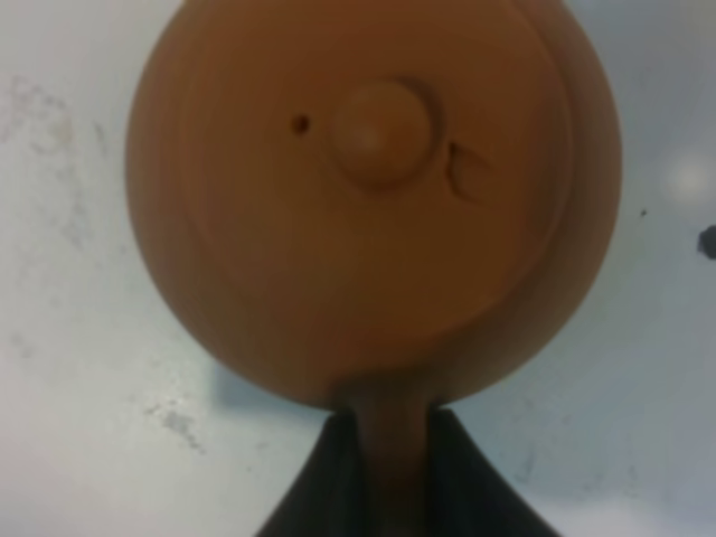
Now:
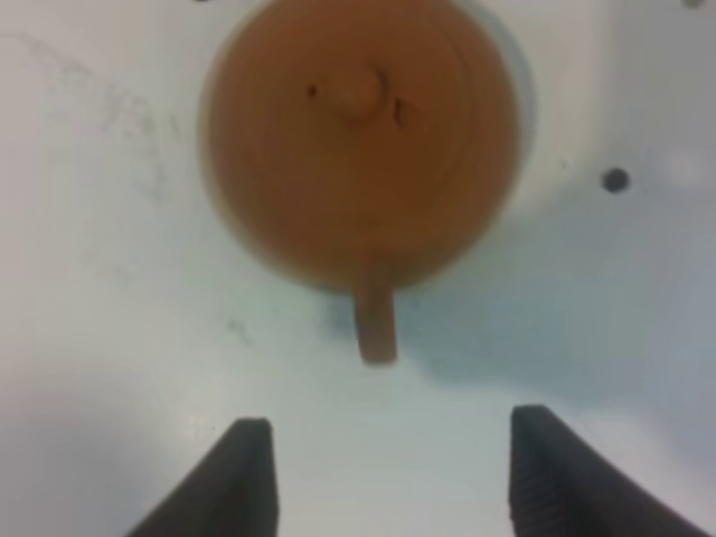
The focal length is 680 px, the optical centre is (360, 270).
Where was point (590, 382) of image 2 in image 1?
[664, 513]
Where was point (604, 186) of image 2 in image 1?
[700, 248]
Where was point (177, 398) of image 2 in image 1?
[98, 515]
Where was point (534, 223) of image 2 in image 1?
[601, 295]
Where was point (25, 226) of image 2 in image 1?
out of view
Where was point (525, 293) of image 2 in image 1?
[583, 391]
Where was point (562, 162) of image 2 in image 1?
[645, 213]
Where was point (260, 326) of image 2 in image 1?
[214, 420]
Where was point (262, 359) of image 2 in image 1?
[216, 466]
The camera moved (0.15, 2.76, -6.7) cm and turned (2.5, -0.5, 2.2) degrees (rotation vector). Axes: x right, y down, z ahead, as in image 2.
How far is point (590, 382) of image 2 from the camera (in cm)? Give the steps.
Same point in image 1: (664, 513)
Lens distortion: small
Corrected for the turn = (664, 513) rotated by (-2.5, 0.5, -2.2) degrees = (686, 536)
Disparity in y = 536 - 382 = 154 px
Pixels from centre = 536 - 270 = 266 px
Depth = (focal length × move down - pixels from centre × move ahead) / disparity = (680 × 2.76 - 266 × (-6.7)) / 154 = (1876.8 - (-1782.2)) / 154 = 3659 / 154 = 23.8 cm
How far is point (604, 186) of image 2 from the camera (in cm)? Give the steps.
Same point in image 1: (700, 248)
Lens distortion: small
Corrected for the turn = (700, 248) rotated by (-2.5, 0.5, -2.2) degrees = (707, 264)
Disparity in x = 707 - 604 = 103 px
Pixels from centre = 707 - 360 = 347 px
Depth = (focal length × move right - pixels from centre × move ahead) / disparity = (680 × 0.15 - 347 × (-6.7)) / 103 = (102 - (-2324.9)) / 103 = 2426.9 / 103 = 23.6 cm
